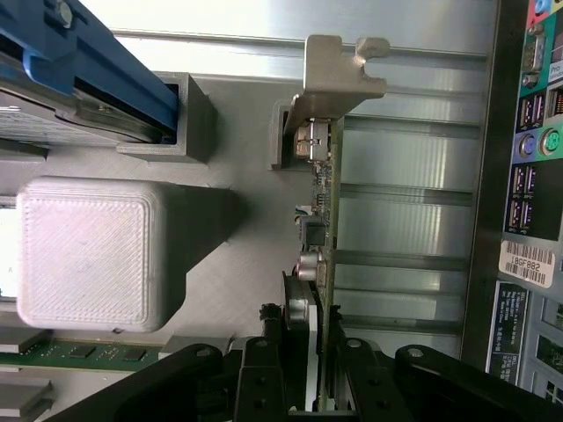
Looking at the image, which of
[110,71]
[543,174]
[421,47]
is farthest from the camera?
[421,47]

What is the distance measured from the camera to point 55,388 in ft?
0.693

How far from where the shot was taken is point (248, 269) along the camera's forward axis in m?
0.206

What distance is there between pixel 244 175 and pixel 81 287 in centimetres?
14.6

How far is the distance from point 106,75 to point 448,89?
0.181 meters

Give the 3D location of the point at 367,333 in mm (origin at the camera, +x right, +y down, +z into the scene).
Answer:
(53, 72, 210)

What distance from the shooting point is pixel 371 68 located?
0.199 m

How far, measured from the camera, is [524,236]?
0.563 ft

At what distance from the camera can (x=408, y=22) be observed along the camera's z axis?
19.6 centimetres

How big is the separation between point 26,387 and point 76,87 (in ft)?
0.675

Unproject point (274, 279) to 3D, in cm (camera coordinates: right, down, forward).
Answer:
(-0.4, 3.8, 20.7)

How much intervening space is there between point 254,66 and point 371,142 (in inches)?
3.20

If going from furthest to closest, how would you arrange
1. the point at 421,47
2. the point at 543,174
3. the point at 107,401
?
the point at 421,47, the point at 543,174, the point at 107,401

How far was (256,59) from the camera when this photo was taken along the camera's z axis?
0.200 m

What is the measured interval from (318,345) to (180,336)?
0.111 meters

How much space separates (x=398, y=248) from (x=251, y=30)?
154 millimetres

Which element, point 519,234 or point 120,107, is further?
point 519,234

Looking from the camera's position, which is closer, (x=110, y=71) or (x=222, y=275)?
(x=110, y=71)

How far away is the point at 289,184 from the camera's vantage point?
20.2 centimetres

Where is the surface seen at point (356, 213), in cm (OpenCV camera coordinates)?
(4.5, -0.1, 20.6)

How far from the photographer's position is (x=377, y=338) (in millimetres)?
211

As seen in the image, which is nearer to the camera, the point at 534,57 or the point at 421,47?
the point at 534,57

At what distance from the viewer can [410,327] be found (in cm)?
21.0
